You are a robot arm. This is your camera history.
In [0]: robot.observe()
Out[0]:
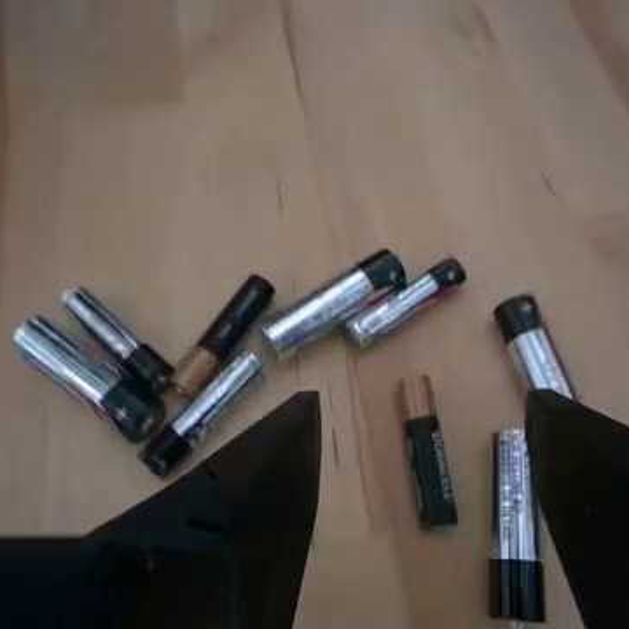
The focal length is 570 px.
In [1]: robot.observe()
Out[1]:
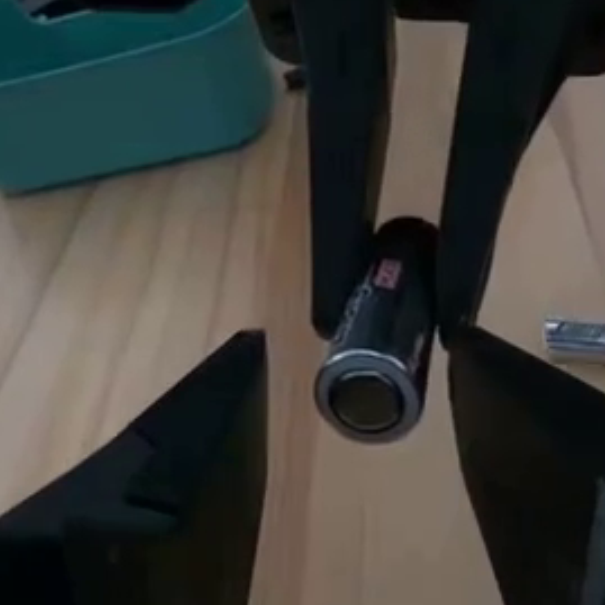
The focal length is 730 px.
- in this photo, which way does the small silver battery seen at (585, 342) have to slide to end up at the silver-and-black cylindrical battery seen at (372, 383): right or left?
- left
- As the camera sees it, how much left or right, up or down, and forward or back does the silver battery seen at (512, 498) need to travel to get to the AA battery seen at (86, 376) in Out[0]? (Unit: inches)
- left: 4.7 inches, up: 1.3 inches, forward: 0.3 inches
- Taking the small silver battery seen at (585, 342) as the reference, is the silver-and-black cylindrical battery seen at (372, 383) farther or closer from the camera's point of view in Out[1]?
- closer
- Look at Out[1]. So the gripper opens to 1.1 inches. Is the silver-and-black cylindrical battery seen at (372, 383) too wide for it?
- nope
